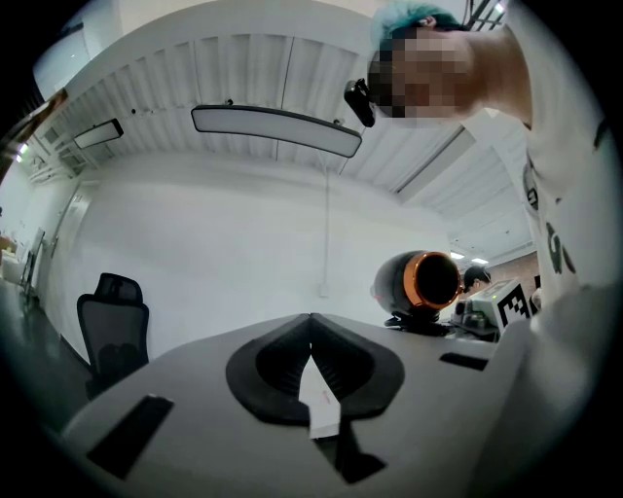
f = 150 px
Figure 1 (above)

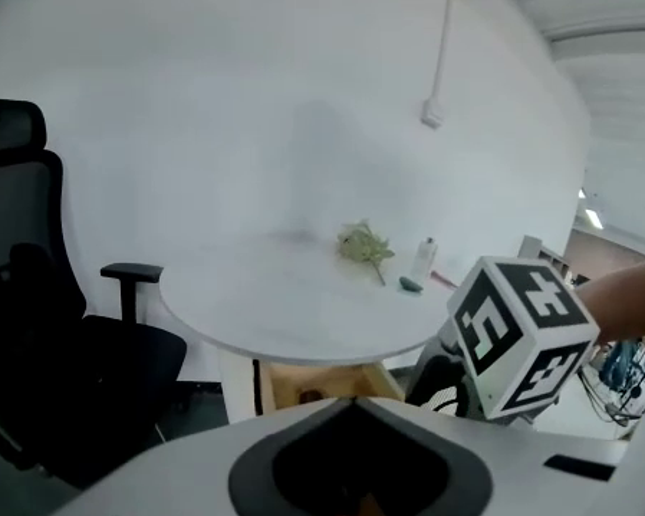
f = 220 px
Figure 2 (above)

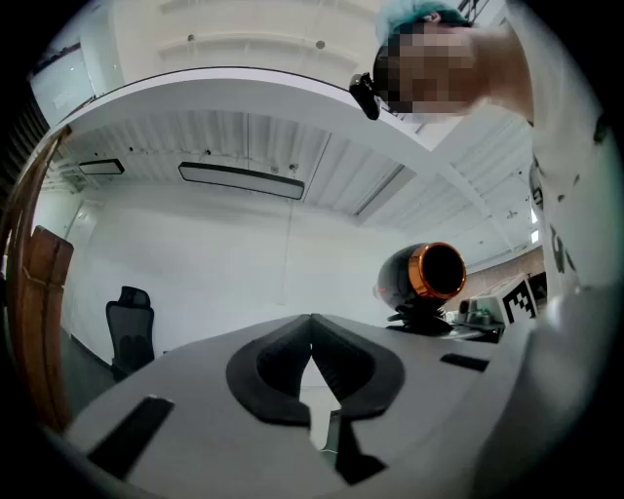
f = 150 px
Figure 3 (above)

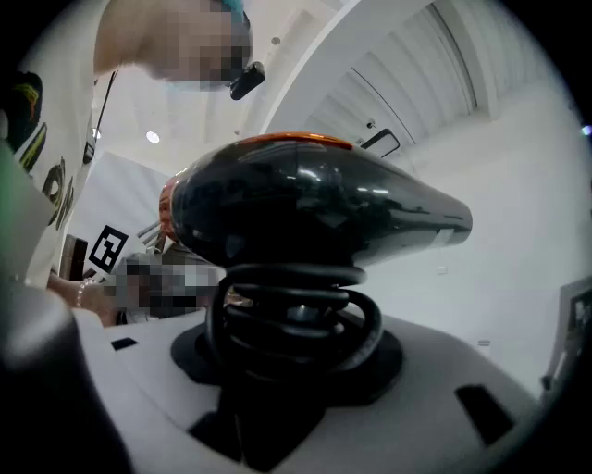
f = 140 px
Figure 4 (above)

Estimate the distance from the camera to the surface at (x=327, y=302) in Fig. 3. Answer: 151.7 cm
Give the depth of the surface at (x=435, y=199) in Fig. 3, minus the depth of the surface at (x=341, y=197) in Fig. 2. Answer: 82.5 cm
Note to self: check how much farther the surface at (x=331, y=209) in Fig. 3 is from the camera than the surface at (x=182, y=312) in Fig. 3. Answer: 92.8 cm
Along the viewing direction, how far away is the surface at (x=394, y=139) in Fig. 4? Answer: 77.7 cm
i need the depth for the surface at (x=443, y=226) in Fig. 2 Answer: 89.2 cm
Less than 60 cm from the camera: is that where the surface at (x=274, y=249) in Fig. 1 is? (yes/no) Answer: no
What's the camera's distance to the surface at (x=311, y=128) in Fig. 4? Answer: 112.3 cm
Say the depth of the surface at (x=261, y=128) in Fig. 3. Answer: 100.2 cm
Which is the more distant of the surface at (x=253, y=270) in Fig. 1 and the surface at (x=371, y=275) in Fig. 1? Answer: the surface at (x=371, y=275) in Fig. 1
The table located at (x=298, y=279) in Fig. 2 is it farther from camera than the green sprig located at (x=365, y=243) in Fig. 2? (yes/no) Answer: no
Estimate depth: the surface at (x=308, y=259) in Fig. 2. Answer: 50.8 cm
